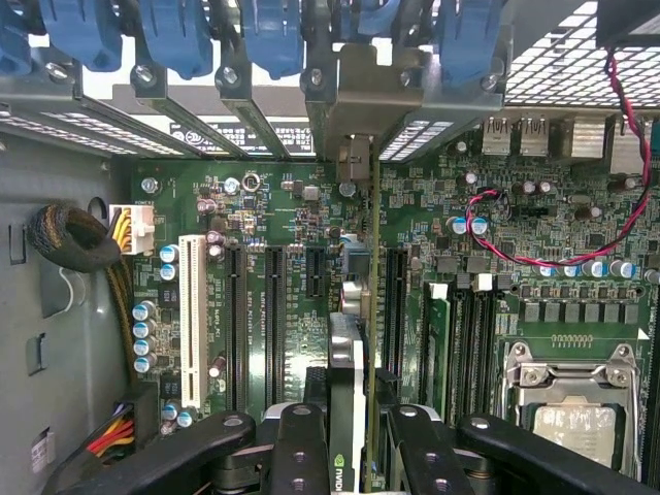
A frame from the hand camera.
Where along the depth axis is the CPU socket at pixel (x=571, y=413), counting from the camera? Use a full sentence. The z-distance from the camera to the CPU socket at pixel (x=571, y=413) is 21.0 centimetres.
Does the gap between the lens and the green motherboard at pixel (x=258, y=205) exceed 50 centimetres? no
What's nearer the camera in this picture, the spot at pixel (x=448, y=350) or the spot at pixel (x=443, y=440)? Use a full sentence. Measured from the camera, the closer of the spot at pixel (x=448, y=350) and the spot at pixel (x=443, y=440) is the spot at pixel (x=443, y=440).
